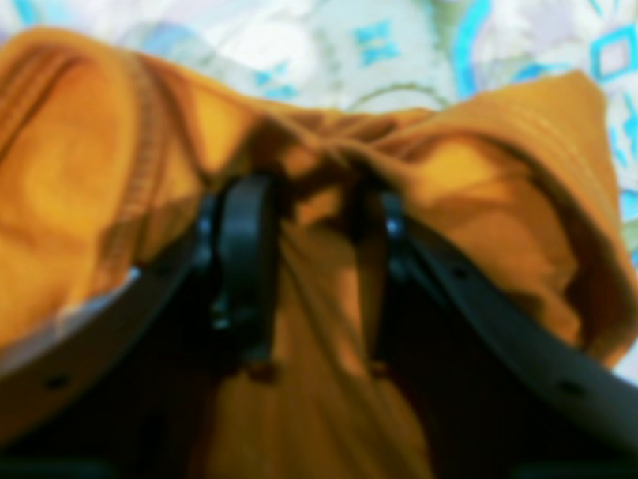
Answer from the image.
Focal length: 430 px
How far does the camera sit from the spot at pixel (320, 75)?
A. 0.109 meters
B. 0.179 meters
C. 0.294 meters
A. 0.109 meters

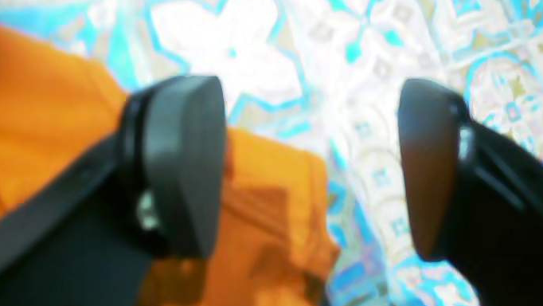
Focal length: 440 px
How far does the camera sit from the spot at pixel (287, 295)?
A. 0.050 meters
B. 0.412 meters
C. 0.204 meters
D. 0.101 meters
C. 0.204 meters

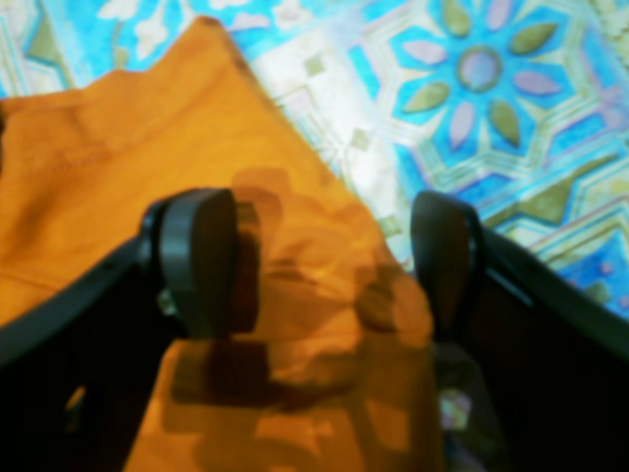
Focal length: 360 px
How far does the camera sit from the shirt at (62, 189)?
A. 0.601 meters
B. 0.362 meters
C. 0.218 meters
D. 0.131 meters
D. 0.131 meters

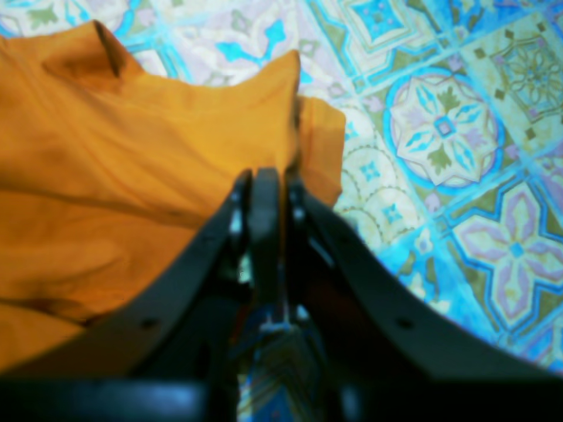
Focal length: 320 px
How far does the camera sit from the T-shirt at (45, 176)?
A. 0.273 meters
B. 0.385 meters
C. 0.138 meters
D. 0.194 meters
C. 0.138 meters

